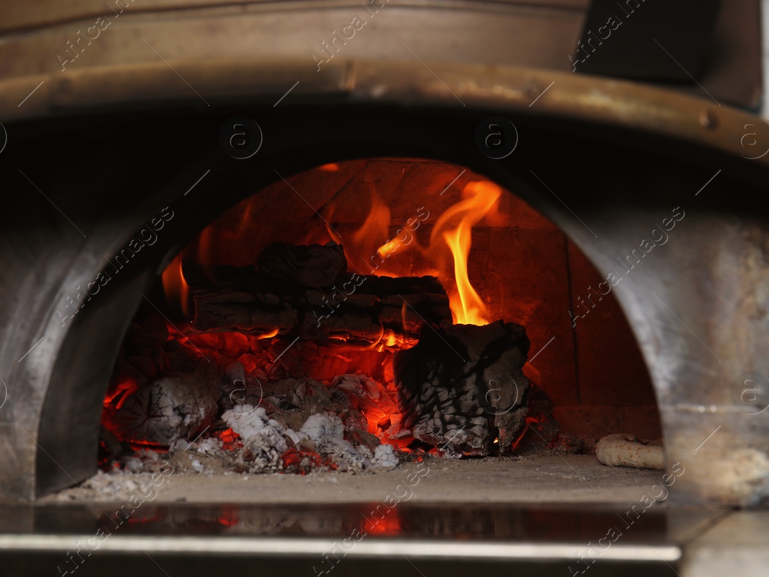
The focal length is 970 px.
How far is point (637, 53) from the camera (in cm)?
57.5
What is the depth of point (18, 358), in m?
0.65
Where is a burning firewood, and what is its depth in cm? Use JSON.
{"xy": [317, 306], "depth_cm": 85.8}
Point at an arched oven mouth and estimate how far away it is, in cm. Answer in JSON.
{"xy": [373, 340], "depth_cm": 87.8}
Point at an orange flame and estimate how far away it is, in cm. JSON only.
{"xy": [462, 246], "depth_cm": 96.8}
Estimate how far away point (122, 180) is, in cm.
64.5
